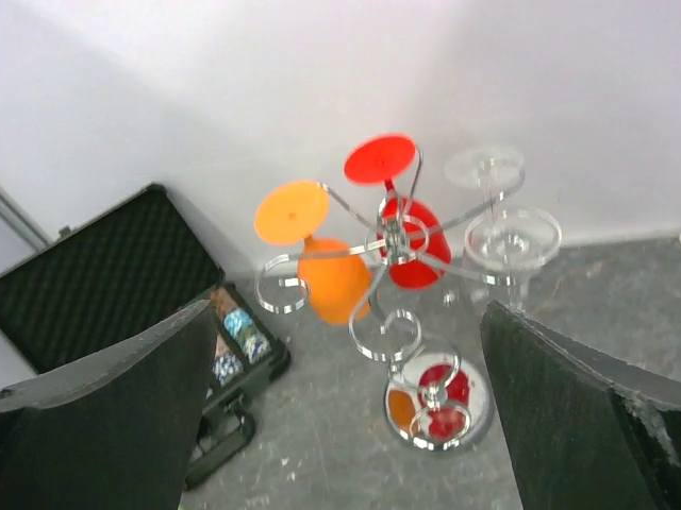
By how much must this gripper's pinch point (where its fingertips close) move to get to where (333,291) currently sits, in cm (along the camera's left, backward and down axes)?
(1.0, -34.9, 2.2)

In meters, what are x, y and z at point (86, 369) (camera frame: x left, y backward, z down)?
(0.050, -0.091, 0.022)

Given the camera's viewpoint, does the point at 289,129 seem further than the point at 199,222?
No

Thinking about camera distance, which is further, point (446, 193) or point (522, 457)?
point (446, 193)

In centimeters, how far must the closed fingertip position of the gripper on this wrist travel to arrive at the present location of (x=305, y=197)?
31.0

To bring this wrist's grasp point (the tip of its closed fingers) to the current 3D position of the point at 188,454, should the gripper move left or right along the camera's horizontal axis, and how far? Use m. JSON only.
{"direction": "left", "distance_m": 0.043}

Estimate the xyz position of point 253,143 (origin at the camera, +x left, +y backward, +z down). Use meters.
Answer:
(0.135, -0.726, -0.175)

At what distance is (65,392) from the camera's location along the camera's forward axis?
77mm

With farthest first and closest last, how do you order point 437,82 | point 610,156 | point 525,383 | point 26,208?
point 26,208 > point 610,156 > point 437,82 > point 525,383

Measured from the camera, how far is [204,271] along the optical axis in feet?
2.720

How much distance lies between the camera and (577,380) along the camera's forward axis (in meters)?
0.084

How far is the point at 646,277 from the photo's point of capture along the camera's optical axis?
2.194 feet

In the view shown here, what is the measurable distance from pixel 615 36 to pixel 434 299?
1.417 feet

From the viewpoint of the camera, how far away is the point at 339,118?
0.676m

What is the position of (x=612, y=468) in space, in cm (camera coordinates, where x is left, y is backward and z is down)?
(-4.4, -7.3, 3.5)

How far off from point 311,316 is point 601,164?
0.514m

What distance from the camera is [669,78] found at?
567 mm

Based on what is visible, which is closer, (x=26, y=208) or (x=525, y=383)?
(x=525, y=383)

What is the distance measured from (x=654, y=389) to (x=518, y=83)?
610 millimetres

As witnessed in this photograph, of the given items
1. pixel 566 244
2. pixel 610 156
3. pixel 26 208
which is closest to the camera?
pixel 610 156

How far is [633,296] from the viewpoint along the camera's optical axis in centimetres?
65.3

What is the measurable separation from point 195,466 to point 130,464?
612mm

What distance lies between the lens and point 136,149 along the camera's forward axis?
0.761 m

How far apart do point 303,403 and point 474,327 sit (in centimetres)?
27.9

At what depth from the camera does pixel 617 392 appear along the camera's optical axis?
73 millimetres

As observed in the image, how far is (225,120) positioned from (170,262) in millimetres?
270

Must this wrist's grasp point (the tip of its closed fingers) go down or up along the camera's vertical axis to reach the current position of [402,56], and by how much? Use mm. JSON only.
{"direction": "up", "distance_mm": 276}
